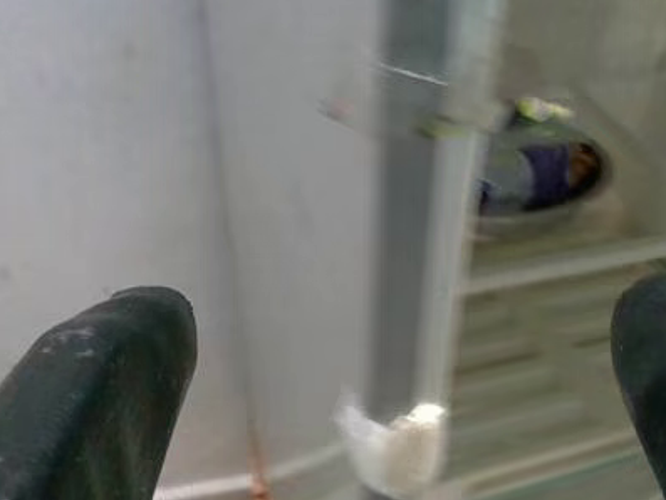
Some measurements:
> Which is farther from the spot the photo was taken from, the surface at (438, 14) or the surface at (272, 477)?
My answer is the surface at (272, 477).
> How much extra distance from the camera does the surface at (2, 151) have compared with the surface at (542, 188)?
0.218 metres farther.
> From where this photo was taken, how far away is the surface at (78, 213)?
The surface at (78, 213) sits about 0.646 metres away.
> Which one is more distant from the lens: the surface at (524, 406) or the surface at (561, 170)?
My answer is the surface at (524, 406).
